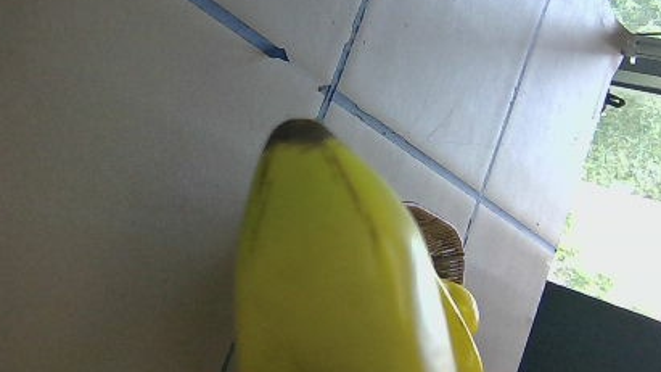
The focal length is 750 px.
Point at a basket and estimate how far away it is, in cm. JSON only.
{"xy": [441, 239], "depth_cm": 79.8}
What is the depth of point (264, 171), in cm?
17.0
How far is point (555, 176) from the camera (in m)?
1.189
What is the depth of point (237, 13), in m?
0.538
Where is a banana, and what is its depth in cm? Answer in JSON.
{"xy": [344, 361], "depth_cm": 13.5}
